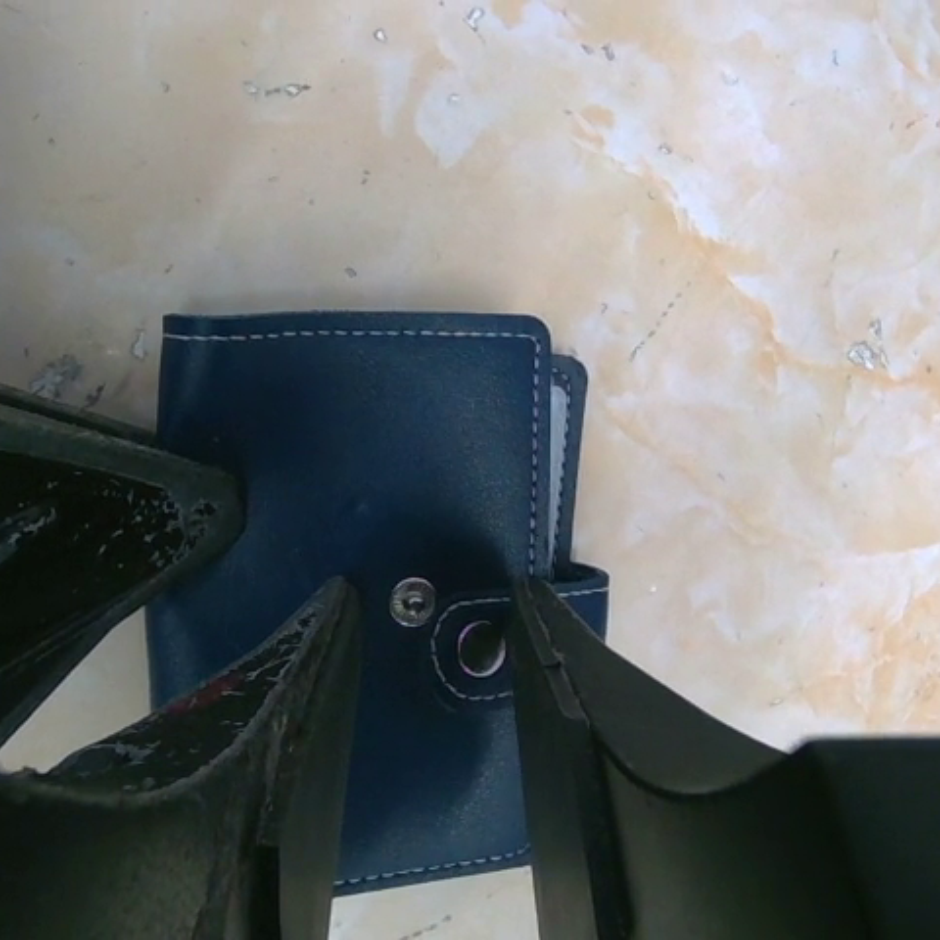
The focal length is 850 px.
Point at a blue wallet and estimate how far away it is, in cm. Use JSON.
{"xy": [388, 422], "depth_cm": 14.8}
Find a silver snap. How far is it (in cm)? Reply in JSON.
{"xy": [410, 596], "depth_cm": 15.3}
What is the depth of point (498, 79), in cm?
16.4
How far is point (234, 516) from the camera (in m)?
0.14
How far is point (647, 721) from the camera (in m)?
0.08
